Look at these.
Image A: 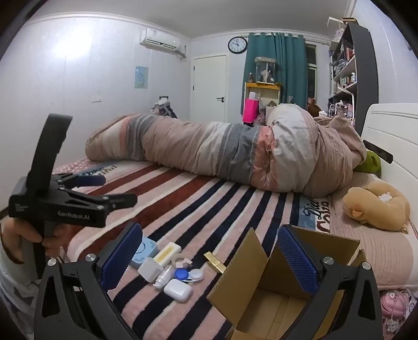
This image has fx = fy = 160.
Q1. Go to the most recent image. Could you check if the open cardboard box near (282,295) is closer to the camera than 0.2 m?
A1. No.

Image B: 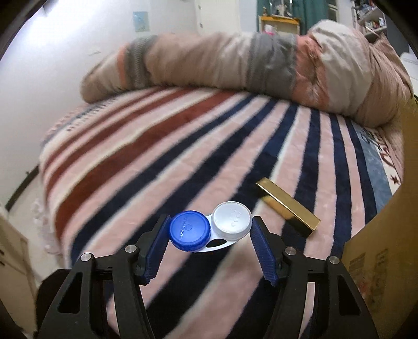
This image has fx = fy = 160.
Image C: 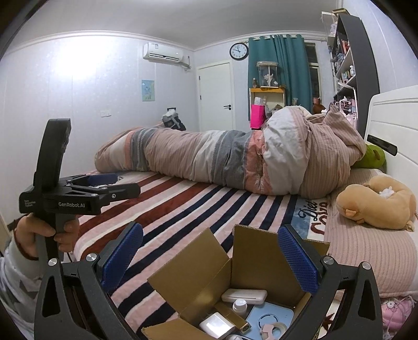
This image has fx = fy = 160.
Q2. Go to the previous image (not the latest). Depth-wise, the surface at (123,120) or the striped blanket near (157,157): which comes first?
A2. striped blanket near (157,157)

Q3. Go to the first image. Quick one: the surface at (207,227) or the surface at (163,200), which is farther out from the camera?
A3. surface at (163,200)

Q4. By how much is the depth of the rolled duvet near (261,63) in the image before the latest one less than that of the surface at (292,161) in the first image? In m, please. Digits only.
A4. 0.155

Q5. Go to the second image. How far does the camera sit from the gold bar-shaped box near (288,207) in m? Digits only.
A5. 0.160

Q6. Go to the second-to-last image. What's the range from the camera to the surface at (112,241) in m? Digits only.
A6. 0.155

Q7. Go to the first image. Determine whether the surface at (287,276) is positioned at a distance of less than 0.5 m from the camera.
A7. Yes.

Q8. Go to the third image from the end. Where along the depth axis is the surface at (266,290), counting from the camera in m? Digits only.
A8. 0.260

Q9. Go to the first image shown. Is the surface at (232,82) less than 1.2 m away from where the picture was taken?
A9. No.

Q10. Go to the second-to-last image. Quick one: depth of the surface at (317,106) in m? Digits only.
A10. 0.390

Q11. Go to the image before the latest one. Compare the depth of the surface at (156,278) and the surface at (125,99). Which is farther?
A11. surface at (125,99)

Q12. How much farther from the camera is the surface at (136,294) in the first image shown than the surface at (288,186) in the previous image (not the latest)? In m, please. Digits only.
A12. 0.045

